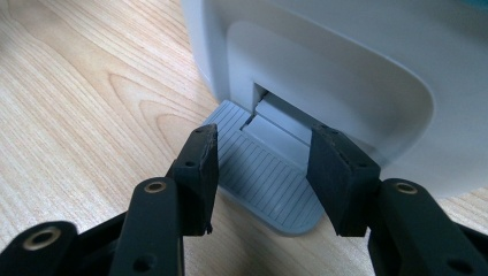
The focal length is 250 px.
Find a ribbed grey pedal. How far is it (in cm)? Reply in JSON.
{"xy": [261, 181], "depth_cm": 9.9}
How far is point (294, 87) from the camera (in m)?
0.081
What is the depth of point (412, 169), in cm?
6.9
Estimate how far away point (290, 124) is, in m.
0.107
